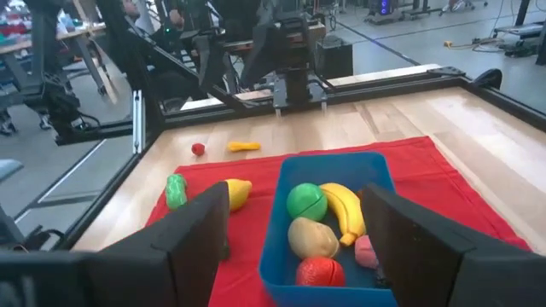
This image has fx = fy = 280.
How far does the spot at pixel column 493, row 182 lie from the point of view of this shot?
Approximately 35.0 cm.
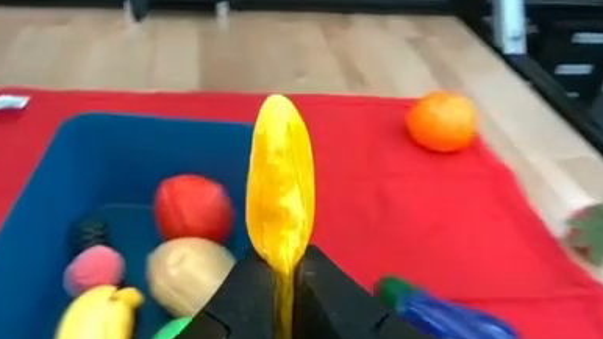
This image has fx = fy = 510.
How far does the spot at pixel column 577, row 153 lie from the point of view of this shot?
Approximately 44.8 cm.
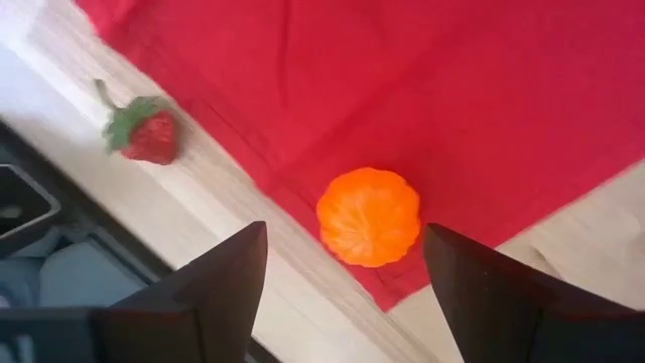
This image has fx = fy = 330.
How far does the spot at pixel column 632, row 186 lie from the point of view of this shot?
Approximately 16.2 cm.
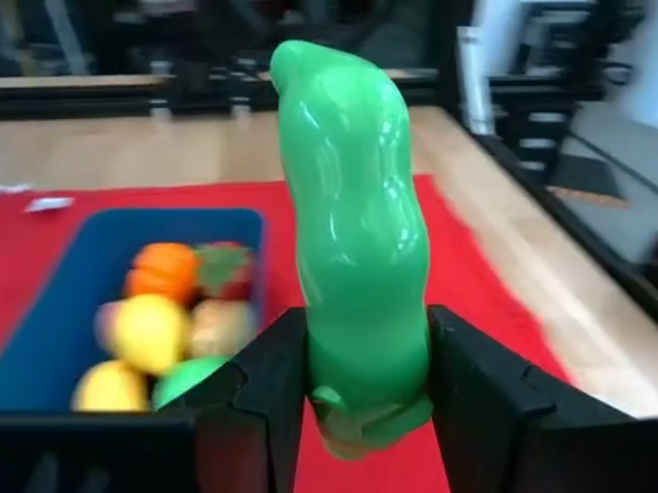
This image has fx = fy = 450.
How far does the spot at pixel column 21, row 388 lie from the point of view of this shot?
Approximately 22.0 cm.
